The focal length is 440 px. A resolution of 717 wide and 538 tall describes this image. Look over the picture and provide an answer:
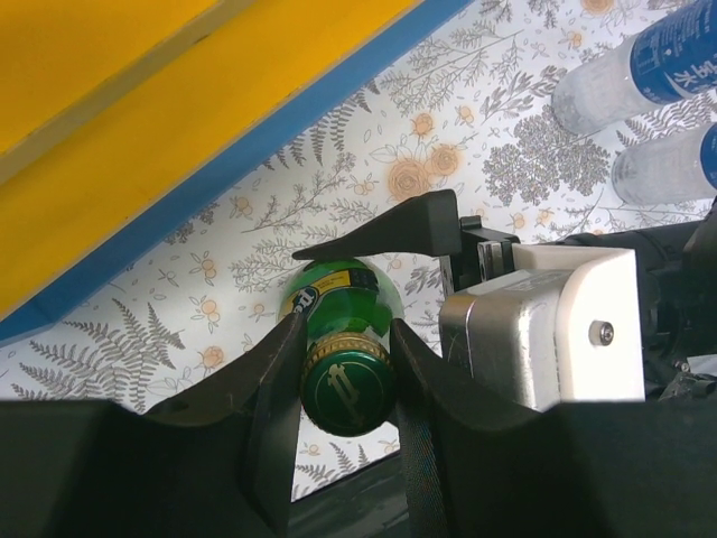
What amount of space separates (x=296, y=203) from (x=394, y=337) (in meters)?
0.280

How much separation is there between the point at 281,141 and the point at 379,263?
13.9cm

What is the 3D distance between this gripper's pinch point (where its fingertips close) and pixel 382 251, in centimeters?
5.2

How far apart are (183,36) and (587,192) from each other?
40.3 cm

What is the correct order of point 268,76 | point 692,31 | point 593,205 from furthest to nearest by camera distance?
point 593,205, point 692,31, point 268,76

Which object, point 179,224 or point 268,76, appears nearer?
point 268,76

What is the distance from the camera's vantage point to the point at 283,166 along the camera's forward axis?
1.271 feet

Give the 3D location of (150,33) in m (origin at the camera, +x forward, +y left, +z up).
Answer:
(0.215, 0.098, 0.119)

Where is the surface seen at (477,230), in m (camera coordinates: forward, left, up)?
(0.209, -0.061, 0.020)

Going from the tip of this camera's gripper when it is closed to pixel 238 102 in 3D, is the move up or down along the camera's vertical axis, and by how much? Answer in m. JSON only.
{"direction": "up", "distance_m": 0.112}

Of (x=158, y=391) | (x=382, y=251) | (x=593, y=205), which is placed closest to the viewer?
(x=382, y=251)

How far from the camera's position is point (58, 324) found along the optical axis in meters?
0.358

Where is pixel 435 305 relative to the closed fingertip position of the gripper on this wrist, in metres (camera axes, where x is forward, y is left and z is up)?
(0.273, -0.083, -0.013)

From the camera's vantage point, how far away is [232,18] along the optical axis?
0.237 metres

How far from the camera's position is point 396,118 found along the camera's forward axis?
0.406 m

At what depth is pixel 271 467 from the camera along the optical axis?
0.092m

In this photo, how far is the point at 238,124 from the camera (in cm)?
24.1

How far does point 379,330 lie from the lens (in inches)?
6.58

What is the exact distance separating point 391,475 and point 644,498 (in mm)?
433

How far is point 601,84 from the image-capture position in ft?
1.243

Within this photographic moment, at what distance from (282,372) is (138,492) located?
62 millimetres

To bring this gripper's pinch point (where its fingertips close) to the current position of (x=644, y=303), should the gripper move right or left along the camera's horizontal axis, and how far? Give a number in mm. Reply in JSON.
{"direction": "right", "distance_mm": 112}

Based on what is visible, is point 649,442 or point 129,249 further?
point 129,249

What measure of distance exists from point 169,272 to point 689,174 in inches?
18.05

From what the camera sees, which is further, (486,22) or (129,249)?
(486,22)

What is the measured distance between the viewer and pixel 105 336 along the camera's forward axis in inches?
14.37

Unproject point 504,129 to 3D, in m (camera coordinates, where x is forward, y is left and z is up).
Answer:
(0.428, -0.152, 0.140)
